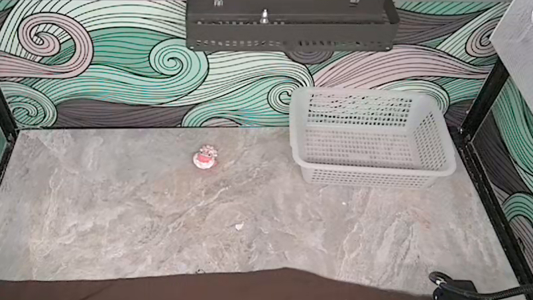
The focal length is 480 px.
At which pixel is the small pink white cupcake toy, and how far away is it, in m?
(206, 158), 1.147 m
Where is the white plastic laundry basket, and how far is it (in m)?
(341, 137), 1.230 m
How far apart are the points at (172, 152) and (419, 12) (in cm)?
65.0
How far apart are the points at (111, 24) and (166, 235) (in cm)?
47.8
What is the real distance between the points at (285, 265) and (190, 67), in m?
0.516
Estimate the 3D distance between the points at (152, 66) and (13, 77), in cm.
34.3
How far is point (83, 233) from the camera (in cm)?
104.5
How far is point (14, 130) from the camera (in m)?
1.258
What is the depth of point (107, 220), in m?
1.074
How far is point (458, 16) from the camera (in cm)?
105.2
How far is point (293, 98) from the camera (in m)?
1.186
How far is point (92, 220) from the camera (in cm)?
106.9
